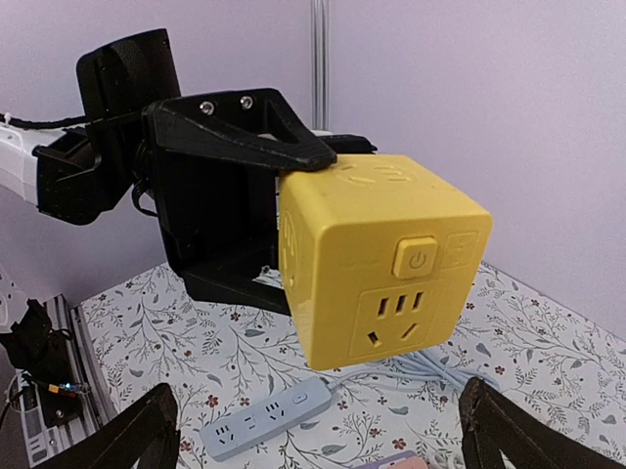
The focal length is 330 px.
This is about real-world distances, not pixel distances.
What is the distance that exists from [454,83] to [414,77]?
9.2 cm

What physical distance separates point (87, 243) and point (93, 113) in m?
0.514

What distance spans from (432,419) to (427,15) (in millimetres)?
691

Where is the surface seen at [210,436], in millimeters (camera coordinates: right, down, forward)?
(-125, 246, 339)

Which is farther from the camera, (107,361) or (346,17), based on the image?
(346,17)

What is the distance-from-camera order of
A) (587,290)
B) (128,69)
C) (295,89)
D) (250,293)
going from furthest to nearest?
(295,89), (587,290), (128,69), (250,293)

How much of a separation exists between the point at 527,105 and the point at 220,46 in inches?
23.62

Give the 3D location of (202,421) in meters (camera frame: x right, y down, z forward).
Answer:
(-0.149, 0.252, 0.380)

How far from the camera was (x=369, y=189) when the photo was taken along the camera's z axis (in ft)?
0.335

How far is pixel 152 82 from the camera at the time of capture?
18.6 centimetres

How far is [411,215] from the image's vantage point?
0.289ft

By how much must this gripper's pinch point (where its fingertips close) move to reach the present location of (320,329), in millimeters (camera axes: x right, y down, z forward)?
(1, -24, 4)

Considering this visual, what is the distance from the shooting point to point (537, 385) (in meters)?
0.393

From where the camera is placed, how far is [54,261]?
1.772ft

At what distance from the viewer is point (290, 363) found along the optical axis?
46.5 centimetres

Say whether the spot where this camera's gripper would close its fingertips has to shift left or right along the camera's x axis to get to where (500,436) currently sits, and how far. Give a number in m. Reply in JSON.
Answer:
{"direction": "right", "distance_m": 0.048}

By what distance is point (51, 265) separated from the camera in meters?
0.538

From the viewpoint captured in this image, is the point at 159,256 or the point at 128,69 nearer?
the point at 128,69

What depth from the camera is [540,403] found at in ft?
1.209

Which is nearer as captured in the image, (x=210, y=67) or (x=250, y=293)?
(x=250, y=293)

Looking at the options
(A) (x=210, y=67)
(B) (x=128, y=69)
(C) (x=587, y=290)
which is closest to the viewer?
(B) (x=128, y=69)

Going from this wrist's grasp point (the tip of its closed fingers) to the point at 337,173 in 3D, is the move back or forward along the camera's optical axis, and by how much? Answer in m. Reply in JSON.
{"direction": "forward", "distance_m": 0.019}

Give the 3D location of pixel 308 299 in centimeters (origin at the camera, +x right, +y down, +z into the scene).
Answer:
(-0.2, 2.0, 9.7)

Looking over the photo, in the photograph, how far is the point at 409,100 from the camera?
645 millimetres

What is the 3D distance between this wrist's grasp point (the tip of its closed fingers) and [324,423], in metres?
0.348

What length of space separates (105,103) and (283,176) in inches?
6.35

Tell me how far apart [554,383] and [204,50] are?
870 mm
